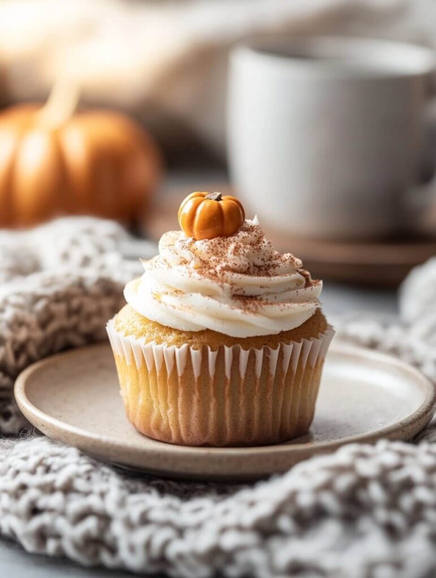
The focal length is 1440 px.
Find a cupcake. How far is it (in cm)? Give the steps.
Pixel: (220, 335)
Edge pixels: (215, 194), (223, 443)
Span in the image = √((223 - 215)² + (443 - 194)²) = 249 px
Actual span ≈ 7.7 cm
Depth = focal length · actual span / span in the image = 1440 · 7.7 / 249 = 44.5 cm
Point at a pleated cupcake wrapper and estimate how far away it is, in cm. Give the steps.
Pixel: (233, 377)
Edge pixels: (120, 384), (316, 389)
Span in the image = √((316 - 120)² + (389 - 384)²) = 196 px
Actual span ≈ 6.0 cm
Depth = focal length · actual span / span in the image = 1440 · 6.0 / 196 = 44.1 cm
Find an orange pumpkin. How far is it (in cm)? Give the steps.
Pixel: (210, 215)
Edge pixels: (177, 215), (244, 214)
Span in the image = √((244 - 177)² + (215 - 214)²) = 67 px
Actual span ≈ 2.1 cm
Depth = focal length · actual span / span in the image = 1440 · 2.1 / 67 = 45.1 cm
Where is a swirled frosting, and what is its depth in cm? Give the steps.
Pixel: (225, 285)
Edge pixels: (128, 283), (320, 290)
Span in the image = √((320 - 128)² + (290 - 283)²) = 192 px
Actual span ≈ 5.9 cm
Depth = focal length · actual span / span in the image = 1440 · 5.9 / 192 = 44.2 cm
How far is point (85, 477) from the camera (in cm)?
41.0
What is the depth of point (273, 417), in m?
0.443
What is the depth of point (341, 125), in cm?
65.1
